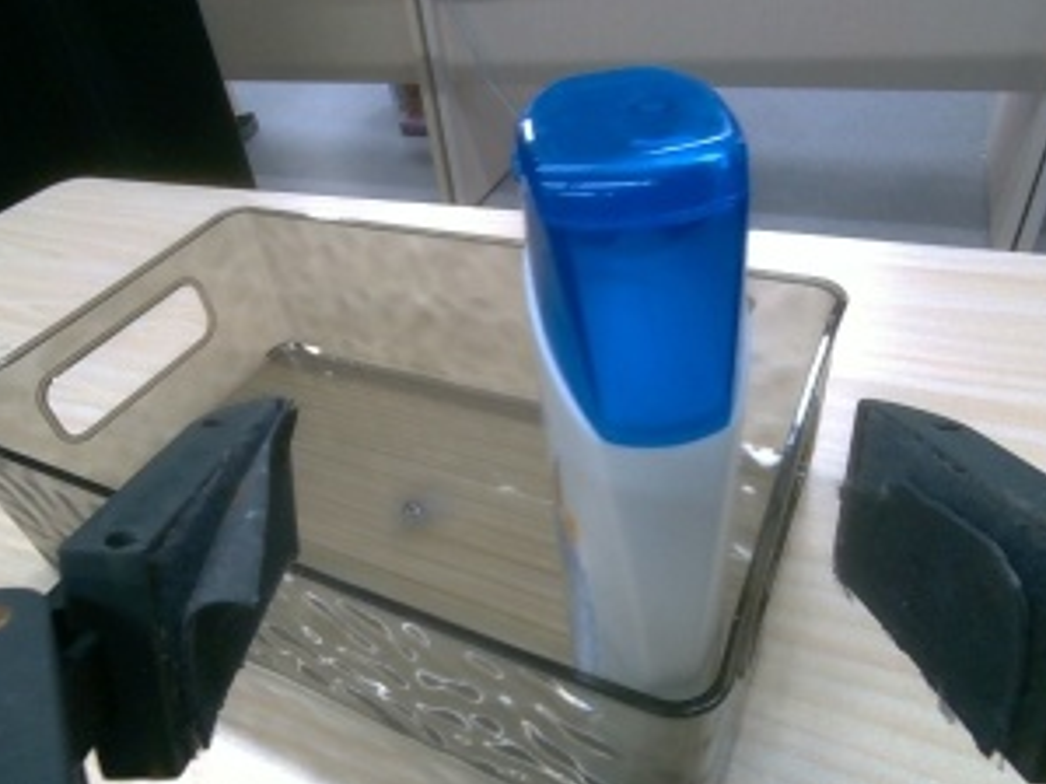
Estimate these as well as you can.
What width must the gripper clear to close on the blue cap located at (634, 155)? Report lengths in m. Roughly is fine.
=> 0.03
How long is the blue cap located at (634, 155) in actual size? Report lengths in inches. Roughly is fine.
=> 2
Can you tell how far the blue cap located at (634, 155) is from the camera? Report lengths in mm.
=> 101
